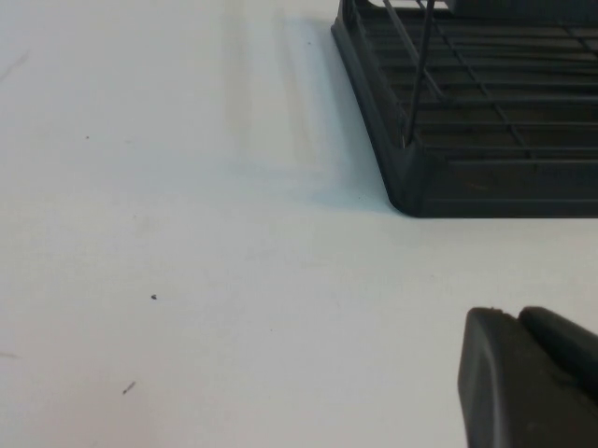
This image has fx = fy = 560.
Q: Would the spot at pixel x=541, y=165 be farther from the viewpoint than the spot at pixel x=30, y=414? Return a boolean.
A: True
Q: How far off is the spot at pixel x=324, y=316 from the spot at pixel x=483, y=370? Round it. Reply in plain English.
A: The 3D distance between the spot at pixel x=483, y=370 and the spot at pixel x=324, y=316 comes to 20 centimeters.
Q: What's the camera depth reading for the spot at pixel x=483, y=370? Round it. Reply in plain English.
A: As far as I can tell, the spot at pixel x=483, y=370 is 9 centimeters from the camera.
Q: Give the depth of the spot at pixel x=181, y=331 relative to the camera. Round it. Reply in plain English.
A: The distance from the camera to the spot at pixel x=181, y=331 comes out to 28 centimeters.
